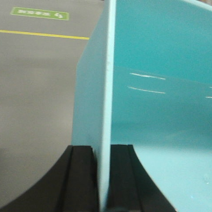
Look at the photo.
Query: Does the blue bin seen at 172,111 appear deeper in the image than pixel 53,118?
Result: No
Query: Which of pixel 16,59 and pixel 129,71 is the camera farther from?
Result: Pixel 16,59
Query: How far away does pixel 35,160 sit from the point where this was shot? Roughly is fine. Write numbers in words.
Result: One hundred thirty-three centimetres
Query: When you look at this picture and think about how far things are from the camera, which would you say is nearer, pixel 140,59 or pixel 57,103?
Result: Pixel 140,59
Query: distance from pixel 57,103 to pixel 172,133? Roughly is fine. Write numbers in words.
Result: One hundred fifty-two centimetres
